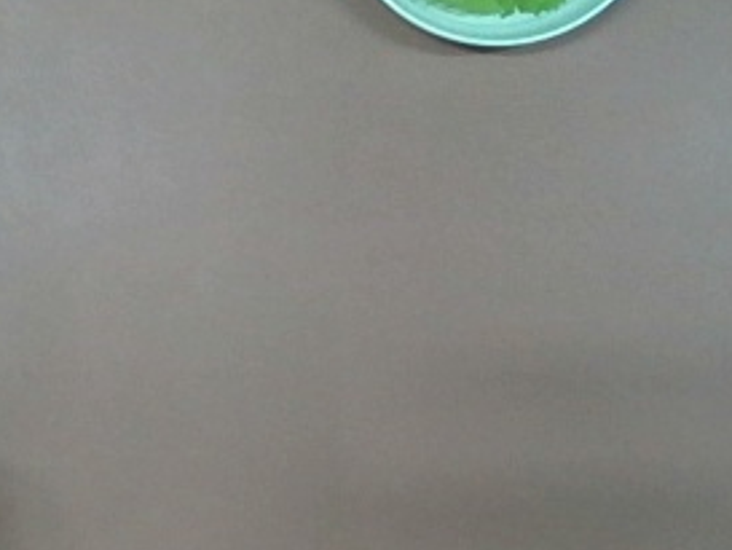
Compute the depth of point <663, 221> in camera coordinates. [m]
0.673 m
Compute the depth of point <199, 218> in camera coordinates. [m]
0.648 m
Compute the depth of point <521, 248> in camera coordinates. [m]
0.667 m
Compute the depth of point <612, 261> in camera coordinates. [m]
0.672 m
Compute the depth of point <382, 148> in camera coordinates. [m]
0.656 m
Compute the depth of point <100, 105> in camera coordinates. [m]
0.639 m
